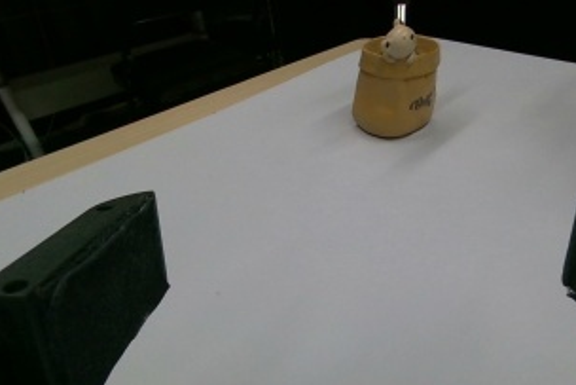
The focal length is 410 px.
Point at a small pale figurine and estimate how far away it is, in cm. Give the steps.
Pixel: (400, 38)
Edge pixels: (398, 19), (398, 59)
Span in pixels = 59 − 19 = 40 px
Physical span ≈ 3.4 cm
Depth = focal length × physical span / span in pixels = 410 × 3.4 / 40 = 34.9 cm
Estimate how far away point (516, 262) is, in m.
0.267
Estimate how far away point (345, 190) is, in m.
0.338
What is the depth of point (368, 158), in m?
0.377
